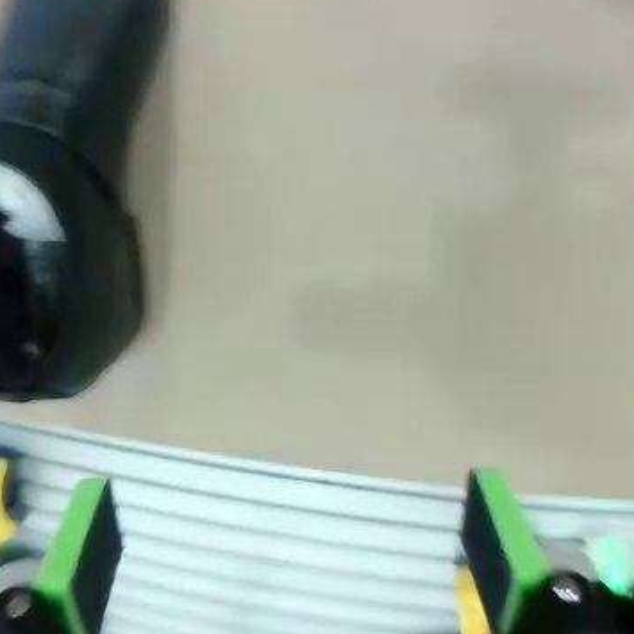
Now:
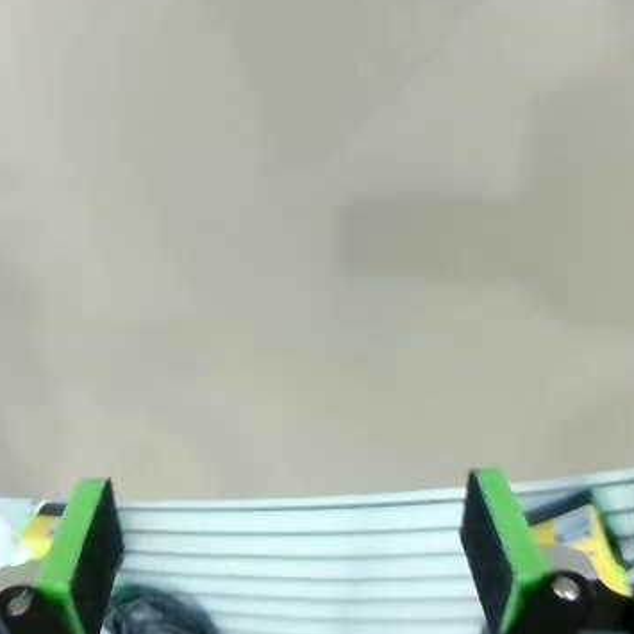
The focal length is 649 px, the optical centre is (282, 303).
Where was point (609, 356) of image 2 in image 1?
out of view
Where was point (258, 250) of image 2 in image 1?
[417, 215]
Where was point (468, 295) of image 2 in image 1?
[583, 312]
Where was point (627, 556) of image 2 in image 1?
hidden
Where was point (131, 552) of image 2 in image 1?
[37, 509]
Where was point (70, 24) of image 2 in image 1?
out of view
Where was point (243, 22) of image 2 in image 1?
[490, 14]
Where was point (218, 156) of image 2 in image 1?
[418, 117]
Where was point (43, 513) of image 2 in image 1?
out of view
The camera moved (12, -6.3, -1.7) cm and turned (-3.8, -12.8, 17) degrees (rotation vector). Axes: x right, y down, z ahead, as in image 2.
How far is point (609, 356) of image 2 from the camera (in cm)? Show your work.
Same point in image 1: out of view, so can't triangulate
Estimated depth ≈ 26.0 cm
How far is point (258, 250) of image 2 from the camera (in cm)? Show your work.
Same point in image 1: (417, 215)
Lens distortion: small
Without the rotation = (417, 215) rotated by (3.8, 12.8, -17) degrees = (537, 102)
Parallax in x = 537 − 258 = 279 px
Pixels from centre = 537 − 282 = 255 px
Depth = (focal length × move right − pixels from centre × move ahead) / parallax = (649 × 12 − 255 × (-1.7)) / 279 = (7788 − (-433.5)) / 279 = 8221.5 / 279 = 29.5 cm
